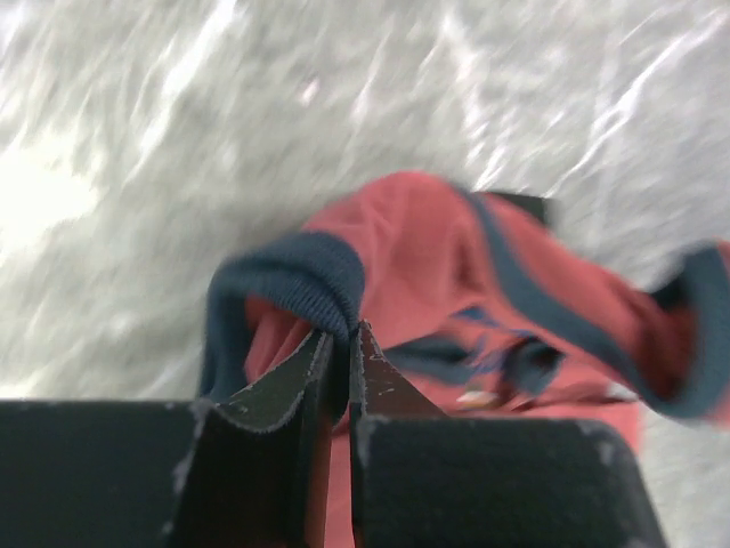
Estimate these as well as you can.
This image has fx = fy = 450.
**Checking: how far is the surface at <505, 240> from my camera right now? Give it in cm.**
The surface at <505, 240> sits about 18.4 centimeters away.

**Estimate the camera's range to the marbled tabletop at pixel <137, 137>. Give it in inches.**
Close to 6.4 inches.

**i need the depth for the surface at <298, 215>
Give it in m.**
Approximately 0.195 meters.

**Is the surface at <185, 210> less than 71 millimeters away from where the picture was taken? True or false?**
False

